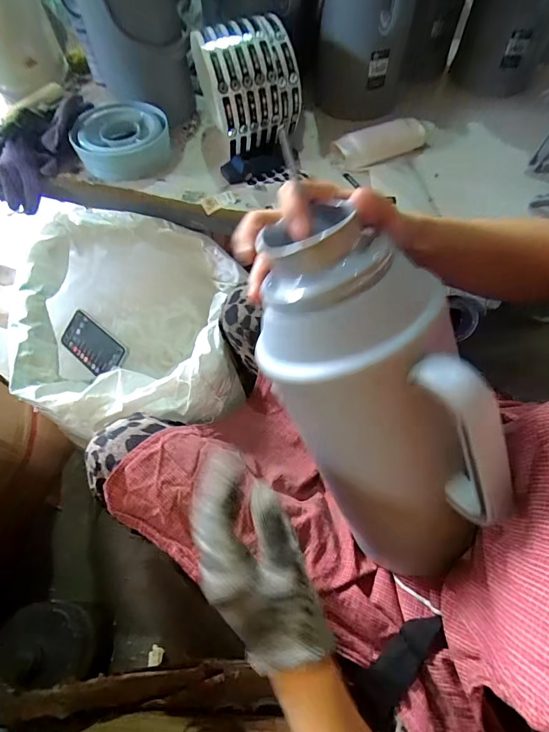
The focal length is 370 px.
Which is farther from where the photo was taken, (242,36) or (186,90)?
(186,90)

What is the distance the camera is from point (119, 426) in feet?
1.441

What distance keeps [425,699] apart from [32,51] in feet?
3.744

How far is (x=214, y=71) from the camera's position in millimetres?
536

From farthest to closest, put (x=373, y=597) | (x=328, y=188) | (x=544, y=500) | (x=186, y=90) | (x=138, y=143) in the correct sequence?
1. (x=186, y=90)
2. (x=138, y=143)
3. (x=373, y=597)
4. (x=328, y=188)
5. (x=544, y=500)

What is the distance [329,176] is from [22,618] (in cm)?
90.1

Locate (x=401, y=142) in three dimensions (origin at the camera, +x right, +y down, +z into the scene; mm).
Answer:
(214, -378, 633)

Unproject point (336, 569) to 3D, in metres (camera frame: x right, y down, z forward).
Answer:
(0.066, 0.218, 0.401)

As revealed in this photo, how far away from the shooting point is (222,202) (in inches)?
23.22

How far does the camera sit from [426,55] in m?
0.743

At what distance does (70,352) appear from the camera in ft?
2.175

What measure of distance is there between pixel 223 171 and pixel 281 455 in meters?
0.472

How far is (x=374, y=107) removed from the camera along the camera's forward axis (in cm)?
70.2

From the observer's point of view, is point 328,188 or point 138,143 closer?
point 328,188

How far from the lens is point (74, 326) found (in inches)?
26.59

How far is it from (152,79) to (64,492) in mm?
870

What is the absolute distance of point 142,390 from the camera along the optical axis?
1.759ft

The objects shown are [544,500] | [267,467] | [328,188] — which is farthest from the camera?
[267,467]

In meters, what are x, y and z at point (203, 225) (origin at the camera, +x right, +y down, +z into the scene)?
(-0.118, -0.234, 0.624)

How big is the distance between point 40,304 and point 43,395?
0.435 ft

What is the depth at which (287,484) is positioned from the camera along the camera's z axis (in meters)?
0.511

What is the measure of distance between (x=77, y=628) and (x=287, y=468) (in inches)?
18.84

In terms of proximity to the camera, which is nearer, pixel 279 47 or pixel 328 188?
pixel 328 188
